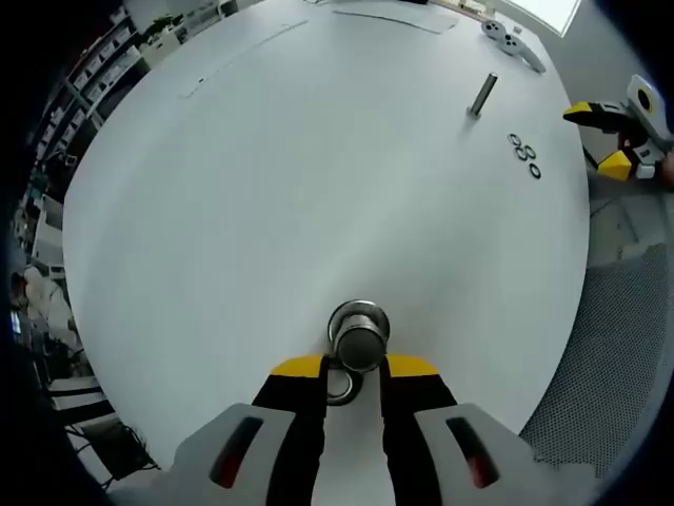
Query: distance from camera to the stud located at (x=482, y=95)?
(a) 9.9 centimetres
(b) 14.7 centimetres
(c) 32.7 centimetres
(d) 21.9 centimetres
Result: b
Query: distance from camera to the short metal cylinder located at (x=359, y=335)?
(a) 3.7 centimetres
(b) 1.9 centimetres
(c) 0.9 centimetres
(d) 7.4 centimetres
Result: d
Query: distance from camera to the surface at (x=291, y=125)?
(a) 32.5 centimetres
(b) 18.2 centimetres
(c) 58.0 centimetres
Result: b
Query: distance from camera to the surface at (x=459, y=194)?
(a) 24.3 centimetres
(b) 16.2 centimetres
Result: b
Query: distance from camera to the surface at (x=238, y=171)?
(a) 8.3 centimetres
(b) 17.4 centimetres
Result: b
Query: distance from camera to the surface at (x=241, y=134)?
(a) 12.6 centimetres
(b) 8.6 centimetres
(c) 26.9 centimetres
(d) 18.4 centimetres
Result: d
